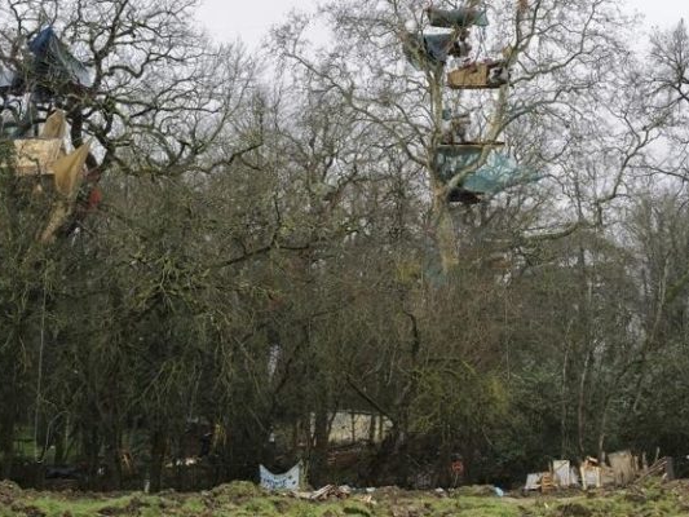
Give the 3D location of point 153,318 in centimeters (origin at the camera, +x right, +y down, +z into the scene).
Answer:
(-387, 122, 2395)

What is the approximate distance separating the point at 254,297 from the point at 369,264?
4.42 m

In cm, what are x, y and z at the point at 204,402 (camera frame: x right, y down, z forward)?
(-313, 325, 2644)

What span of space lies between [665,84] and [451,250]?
28.5 ft

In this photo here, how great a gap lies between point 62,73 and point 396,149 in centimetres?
1110

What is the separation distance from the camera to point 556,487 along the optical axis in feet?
85.9

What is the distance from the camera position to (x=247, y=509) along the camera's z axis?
62.1ft

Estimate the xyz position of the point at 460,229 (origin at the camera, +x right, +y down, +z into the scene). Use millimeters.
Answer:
(3389, -849, 33518)

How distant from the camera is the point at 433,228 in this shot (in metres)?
30.4

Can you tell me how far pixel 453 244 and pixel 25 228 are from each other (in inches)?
463

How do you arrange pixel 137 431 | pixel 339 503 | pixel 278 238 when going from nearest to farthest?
pixel 339 503, pixel 278 238, pixel 137 431

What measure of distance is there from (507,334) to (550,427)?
3.84 m

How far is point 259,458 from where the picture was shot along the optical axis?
2817 centimetres

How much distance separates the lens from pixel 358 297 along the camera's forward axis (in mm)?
26115

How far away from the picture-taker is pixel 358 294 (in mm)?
26099

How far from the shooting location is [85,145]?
2307cm

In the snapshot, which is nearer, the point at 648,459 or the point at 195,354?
the point at 195,354

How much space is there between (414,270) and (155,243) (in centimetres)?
744

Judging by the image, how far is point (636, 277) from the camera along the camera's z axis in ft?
129

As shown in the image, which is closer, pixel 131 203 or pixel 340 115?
pixel 131 203

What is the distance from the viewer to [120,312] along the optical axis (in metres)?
23.3

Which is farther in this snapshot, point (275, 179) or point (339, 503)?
point (275, 179)

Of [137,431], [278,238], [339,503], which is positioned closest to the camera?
[339,503]
